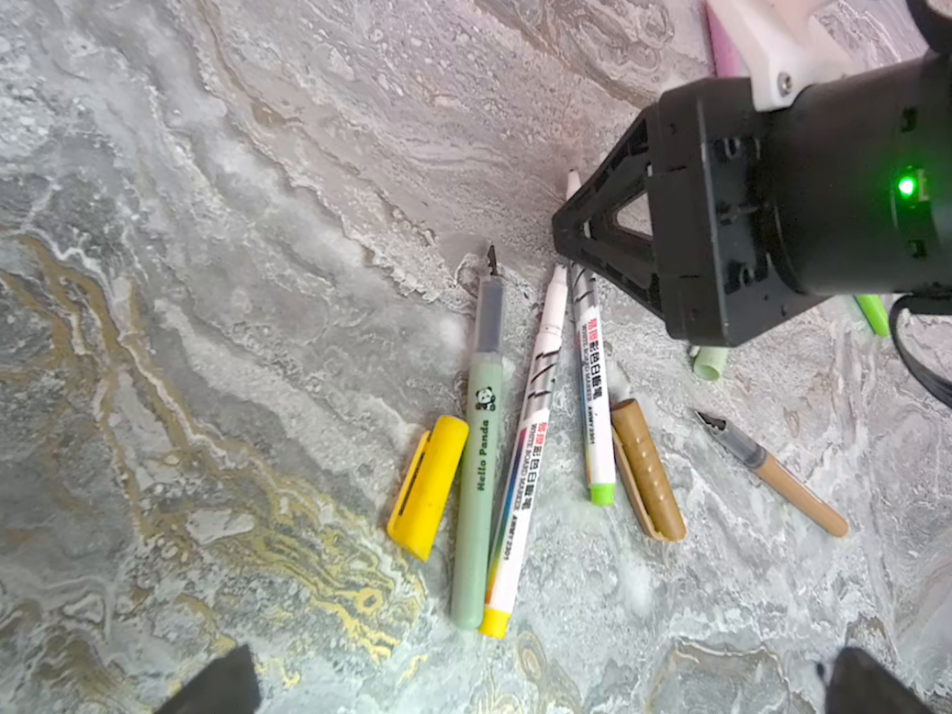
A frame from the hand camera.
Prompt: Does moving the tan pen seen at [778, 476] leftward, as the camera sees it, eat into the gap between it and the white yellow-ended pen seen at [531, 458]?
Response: Yes

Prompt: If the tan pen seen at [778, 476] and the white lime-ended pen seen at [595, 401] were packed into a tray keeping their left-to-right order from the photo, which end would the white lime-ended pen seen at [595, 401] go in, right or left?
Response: Left

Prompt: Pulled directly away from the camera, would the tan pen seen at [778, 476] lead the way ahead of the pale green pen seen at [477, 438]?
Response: Yes

